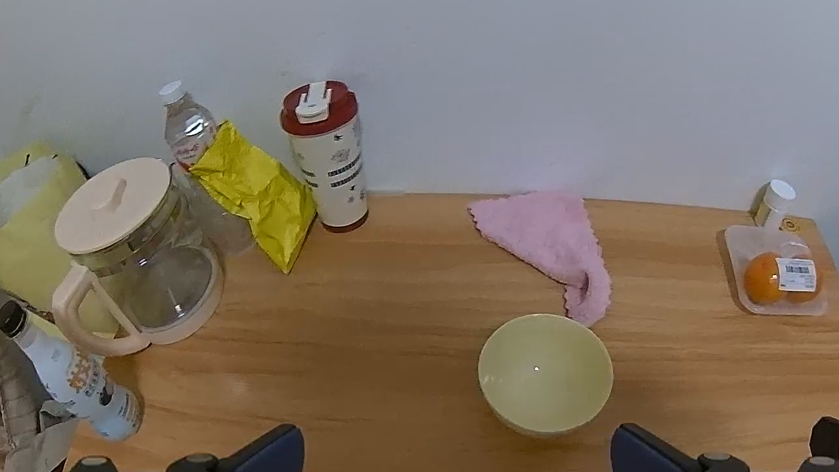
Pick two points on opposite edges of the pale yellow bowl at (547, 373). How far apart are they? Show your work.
Physical size ≈ 12.1 cm
Opposite edges: (488, 402), (603, 344)
Apparent size = √((603 - 488)² + (402 - 344)²) = 129 px
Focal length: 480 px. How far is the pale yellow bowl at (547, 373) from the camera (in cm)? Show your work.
Depth = focal length × physical size / apparent size = 480 × 12.1 / 129 = 45.0 cm
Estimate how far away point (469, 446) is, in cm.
46.2
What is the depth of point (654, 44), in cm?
42.2
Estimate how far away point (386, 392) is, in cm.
50.1
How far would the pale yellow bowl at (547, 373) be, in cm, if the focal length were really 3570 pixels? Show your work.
Depth = focal length × physical size / apparent size = 3570 × 12.1 / 129 = 334.9 cm
